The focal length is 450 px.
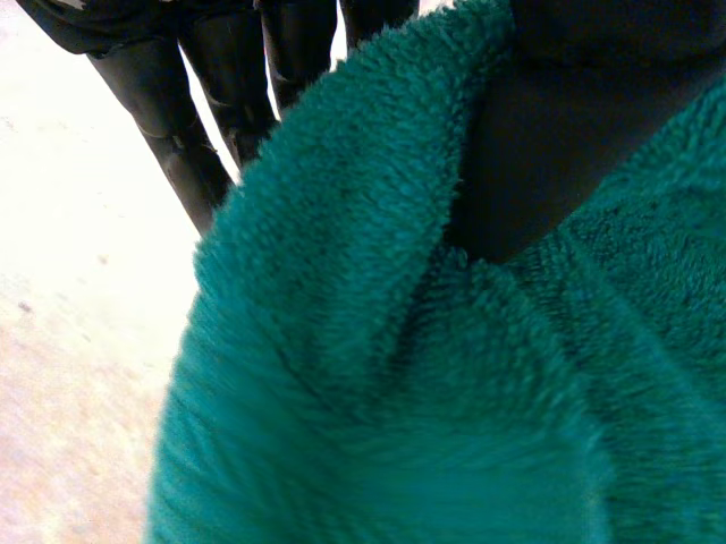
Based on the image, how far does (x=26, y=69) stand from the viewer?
73.3cm

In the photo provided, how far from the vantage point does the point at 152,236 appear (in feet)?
2.02

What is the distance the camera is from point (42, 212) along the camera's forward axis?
0.60 m

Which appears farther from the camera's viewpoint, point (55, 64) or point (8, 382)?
point (55, 64)

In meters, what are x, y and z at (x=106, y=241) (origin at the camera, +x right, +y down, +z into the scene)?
(-0.349, -0.046, 0.598)

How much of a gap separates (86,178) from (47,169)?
57 millimetres

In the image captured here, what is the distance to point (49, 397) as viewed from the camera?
1.607ft

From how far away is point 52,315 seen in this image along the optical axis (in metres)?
0.54

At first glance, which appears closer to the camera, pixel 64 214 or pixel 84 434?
pixel 84 434

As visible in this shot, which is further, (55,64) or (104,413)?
(55,64)

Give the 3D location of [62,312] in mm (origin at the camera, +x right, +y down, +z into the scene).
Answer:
(-368, 45, 540)

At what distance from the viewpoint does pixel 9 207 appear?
600 millimetres

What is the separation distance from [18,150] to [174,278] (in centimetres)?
32.4

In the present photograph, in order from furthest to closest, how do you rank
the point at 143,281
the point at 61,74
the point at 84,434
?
the point at 61,74 > the point at 143,281 > the point at 84,434

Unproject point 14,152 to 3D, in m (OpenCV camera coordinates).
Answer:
(-0.513, -0.181, 0.647)

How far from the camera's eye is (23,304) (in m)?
0.54

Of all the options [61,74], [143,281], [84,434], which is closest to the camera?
[84,434]

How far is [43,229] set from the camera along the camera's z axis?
1.941 ft

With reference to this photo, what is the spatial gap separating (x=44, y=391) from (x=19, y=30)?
2.224 ft

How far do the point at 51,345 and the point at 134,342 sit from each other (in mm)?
91

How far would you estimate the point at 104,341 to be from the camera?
1.741 ft

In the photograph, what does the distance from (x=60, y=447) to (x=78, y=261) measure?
23.5cm

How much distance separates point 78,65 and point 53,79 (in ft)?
0.17
